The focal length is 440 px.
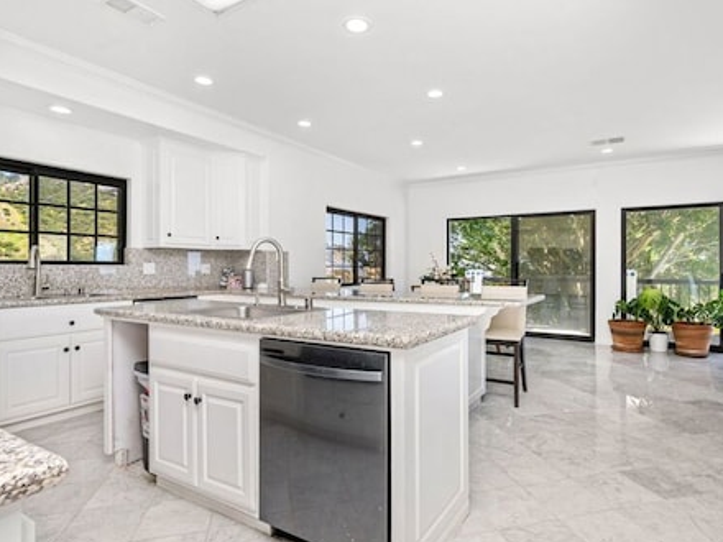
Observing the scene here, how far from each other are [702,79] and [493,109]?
5.20ft

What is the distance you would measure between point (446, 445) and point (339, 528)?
499 millimetres

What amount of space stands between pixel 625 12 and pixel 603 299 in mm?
4395

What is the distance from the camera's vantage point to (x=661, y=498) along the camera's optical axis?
2042 millimetres

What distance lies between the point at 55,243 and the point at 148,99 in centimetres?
146

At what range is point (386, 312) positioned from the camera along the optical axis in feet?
6.87

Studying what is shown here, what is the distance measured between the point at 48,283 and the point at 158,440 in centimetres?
234

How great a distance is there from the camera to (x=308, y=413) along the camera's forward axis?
1.59 metres

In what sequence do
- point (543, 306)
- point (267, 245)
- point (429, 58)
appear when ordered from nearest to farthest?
point (429, 58) → point (267, 245) → point (543, 306)

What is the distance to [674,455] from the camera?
97.6 inches

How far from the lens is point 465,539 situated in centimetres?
178

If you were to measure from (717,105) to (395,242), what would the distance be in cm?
446

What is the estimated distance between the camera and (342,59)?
10.1 ft

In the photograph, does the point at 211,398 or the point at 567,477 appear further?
the point at 567,477

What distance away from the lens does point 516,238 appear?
263 inches

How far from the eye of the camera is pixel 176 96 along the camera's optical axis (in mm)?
3800

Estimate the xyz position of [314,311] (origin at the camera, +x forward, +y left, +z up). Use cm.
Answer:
(213, 22, -20)

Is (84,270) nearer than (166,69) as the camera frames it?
No

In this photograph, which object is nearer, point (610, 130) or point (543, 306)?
point (610, 130)

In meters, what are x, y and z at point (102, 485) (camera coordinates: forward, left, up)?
(2.26, 1.31, -1.09)

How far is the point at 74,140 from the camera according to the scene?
378cm

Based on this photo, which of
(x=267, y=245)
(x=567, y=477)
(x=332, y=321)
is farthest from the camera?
(x=267, y=245)

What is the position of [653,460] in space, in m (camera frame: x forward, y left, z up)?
(2.42, -1.67, -1.08)
